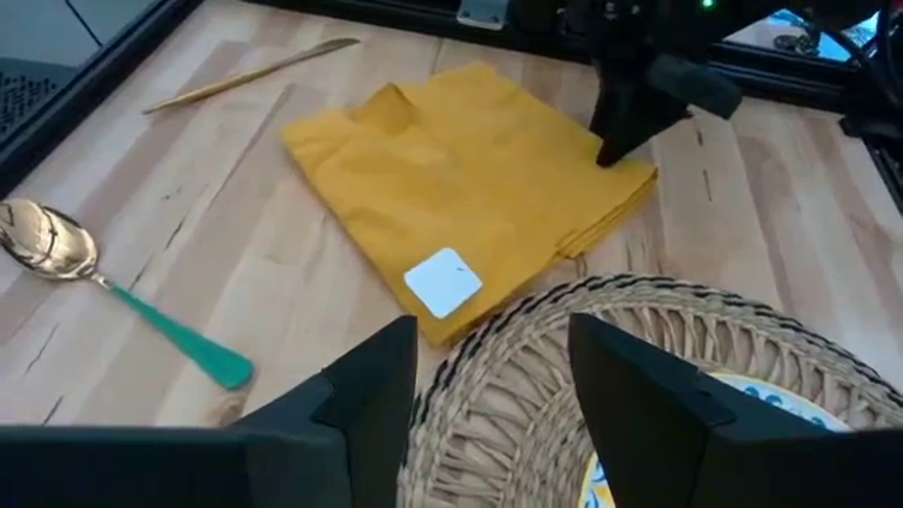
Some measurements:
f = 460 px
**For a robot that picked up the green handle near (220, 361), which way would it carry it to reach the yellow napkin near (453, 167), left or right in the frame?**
right

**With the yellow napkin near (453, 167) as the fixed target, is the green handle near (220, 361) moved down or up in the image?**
up

